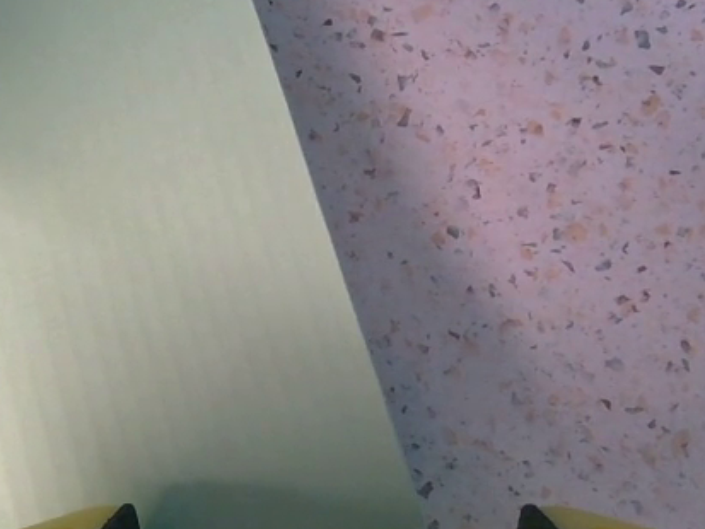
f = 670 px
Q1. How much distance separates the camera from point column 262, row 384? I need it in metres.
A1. I'd say 0.098 m.

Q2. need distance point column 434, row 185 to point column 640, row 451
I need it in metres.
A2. Estimated: 0.069 m.

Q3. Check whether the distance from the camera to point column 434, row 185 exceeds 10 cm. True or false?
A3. true

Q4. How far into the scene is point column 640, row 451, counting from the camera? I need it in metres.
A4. Depth: 0.134 m.

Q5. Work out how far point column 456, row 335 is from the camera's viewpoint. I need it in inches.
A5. Somewhere near 5.5 in.

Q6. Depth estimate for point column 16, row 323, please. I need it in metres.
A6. Close to 0.098 m.

